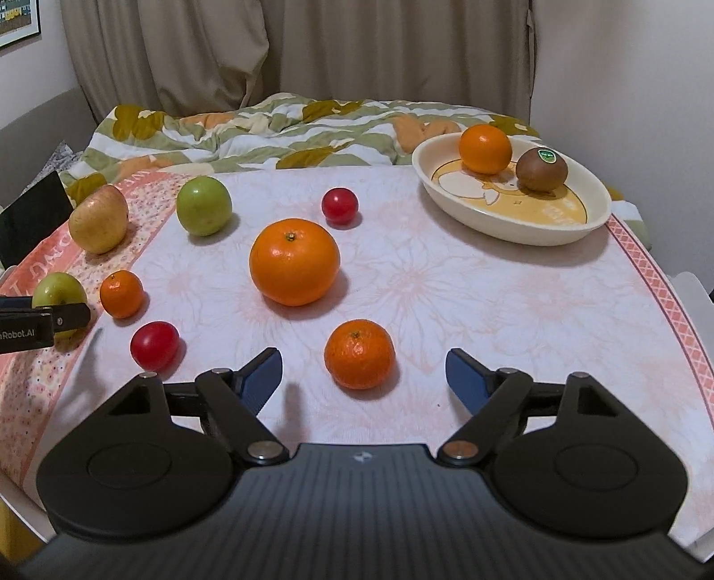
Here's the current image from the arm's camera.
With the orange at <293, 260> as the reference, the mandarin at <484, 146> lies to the right in the picture.
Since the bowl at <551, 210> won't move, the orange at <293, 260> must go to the right in the image to meet it.
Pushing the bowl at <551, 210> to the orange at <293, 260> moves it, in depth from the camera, closer
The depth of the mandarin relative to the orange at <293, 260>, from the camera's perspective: farther.
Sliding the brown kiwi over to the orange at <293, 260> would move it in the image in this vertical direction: down.
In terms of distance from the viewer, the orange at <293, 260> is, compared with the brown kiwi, closer.
